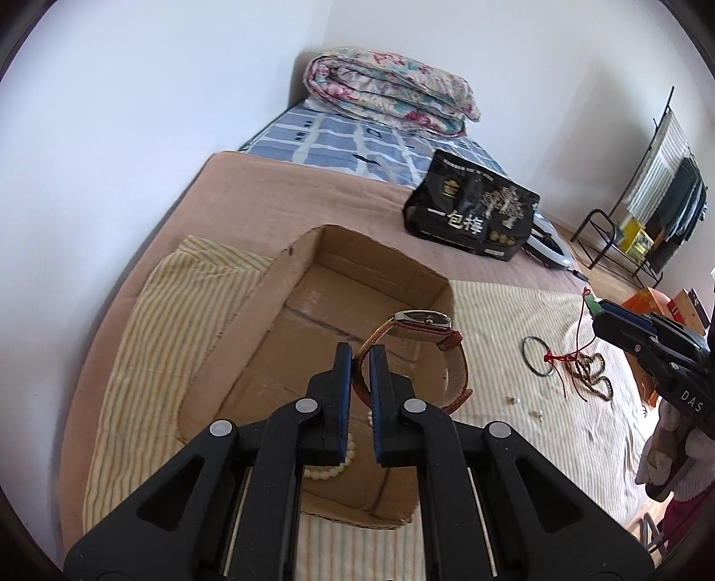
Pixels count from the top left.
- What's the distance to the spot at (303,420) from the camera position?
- Approx. 0.071 m.
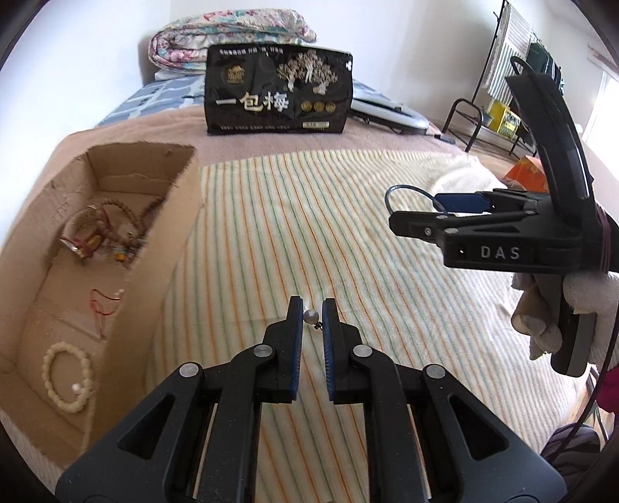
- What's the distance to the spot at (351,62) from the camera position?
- Approx. 0.307 m.
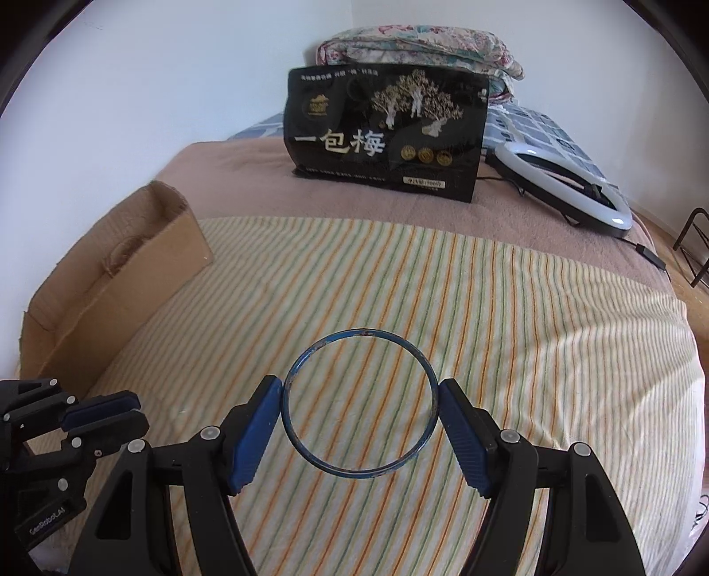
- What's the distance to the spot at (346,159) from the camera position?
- Approx. 0.281 m.
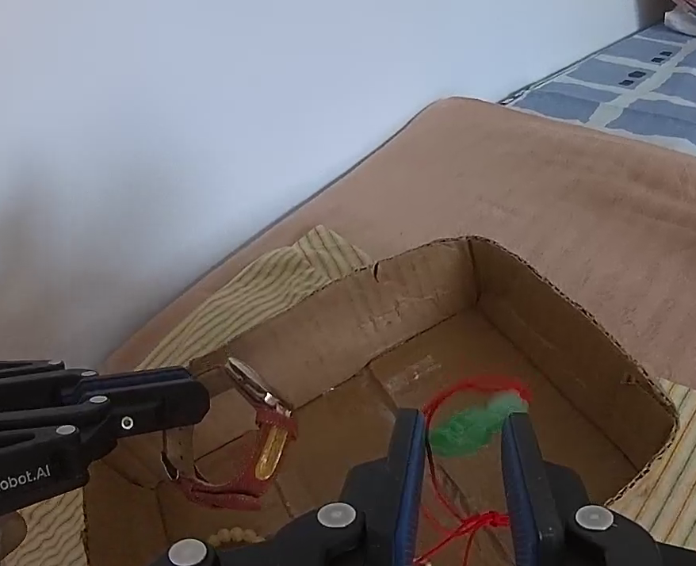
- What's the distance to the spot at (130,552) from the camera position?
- Approx. 0.209 m.
